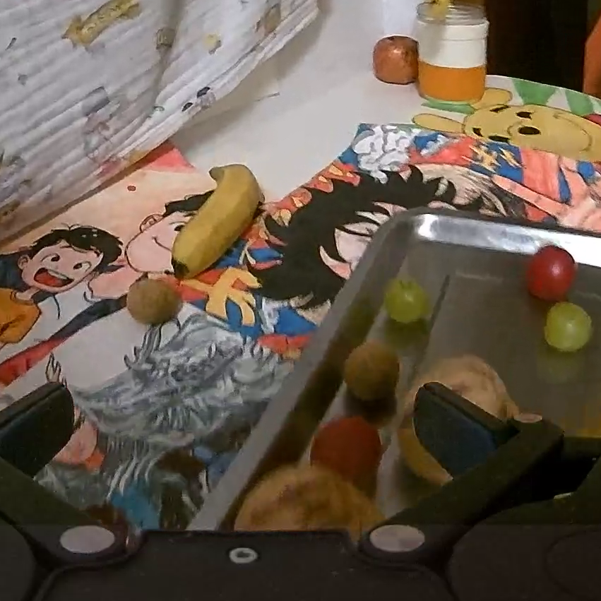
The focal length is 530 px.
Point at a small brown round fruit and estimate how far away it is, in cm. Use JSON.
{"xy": [152, 300], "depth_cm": 29.8}
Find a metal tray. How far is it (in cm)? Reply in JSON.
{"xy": [464, 232], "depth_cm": 32.8}
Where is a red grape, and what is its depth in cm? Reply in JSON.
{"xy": [550, 270], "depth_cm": 25.9}
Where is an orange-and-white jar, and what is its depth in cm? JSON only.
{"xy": [452, 59], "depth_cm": 50.5}
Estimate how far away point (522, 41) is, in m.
0.66
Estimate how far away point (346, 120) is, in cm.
52.8
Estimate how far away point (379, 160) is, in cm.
43.3
